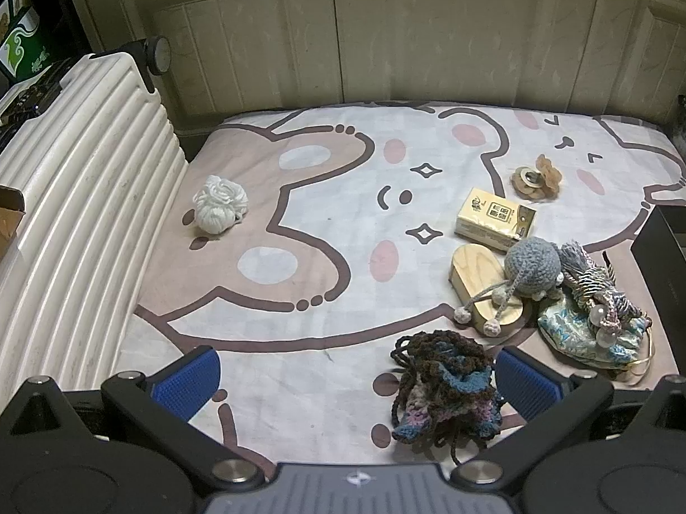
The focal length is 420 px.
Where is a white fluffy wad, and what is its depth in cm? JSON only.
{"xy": [220, 204], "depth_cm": 43.1}
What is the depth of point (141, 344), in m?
0.375
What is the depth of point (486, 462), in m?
0.063
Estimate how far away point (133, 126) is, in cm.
40.9
